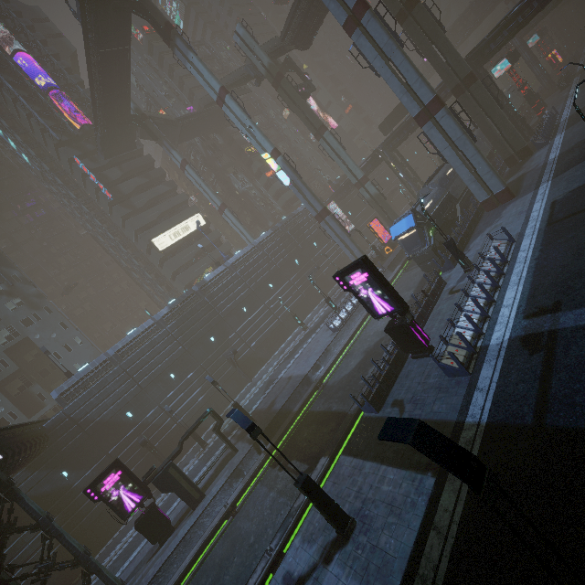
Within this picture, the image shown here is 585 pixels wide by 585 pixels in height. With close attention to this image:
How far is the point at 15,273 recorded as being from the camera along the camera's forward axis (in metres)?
41.2

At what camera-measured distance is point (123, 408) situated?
30531 millimetres

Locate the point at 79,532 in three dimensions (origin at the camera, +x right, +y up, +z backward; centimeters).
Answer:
(-1898, -2134, -2602)

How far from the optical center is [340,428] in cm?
1582

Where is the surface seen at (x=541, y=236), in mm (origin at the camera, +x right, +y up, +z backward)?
(13745, 3102, -16141)

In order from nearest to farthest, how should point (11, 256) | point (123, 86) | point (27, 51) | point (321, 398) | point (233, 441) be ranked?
point (321, 398) < point (233, 441) < point (123, 86) < point (27, 51) < point (11, 256)

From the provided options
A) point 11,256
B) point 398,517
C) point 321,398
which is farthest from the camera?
point 11,256

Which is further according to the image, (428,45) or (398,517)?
(428,45)

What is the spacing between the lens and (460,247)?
22.2 meters

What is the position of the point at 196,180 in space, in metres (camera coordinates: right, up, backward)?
(-15.33, 17.97, -46.94)

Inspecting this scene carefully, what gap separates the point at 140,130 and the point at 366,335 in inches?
2017

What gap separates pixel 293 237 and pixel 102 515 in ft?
133

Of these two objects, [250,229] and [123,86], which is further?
[250,229]

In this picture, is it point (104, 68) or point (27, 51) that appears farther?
point (27, 51)

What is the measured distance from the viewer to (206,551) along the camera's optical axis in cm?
1648

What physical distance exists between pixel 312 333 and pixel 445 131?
23.2 metres

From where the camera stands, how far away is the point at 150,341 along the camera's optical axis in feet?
110

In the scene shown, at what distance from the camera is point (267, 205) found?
6197 cm

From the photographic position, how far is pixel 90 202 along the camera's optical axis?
5009cm

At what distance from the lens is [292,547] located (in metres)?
11.1

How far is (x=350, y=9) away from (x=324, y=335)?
27.4 meters

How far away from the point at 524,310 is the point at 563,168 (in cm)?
1637

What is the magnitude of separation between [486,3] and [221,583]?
4141 inches
